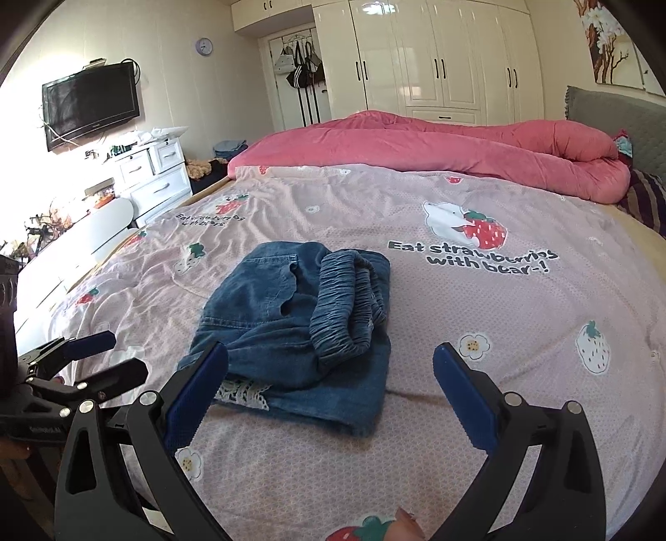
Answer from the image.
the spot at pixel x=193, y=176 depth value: 1.559m
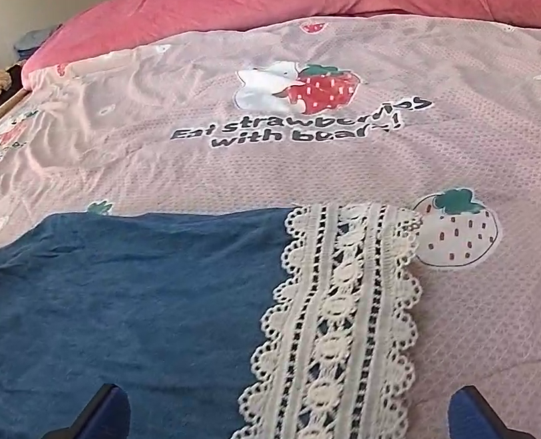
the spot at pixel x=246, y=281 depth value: 0.206m
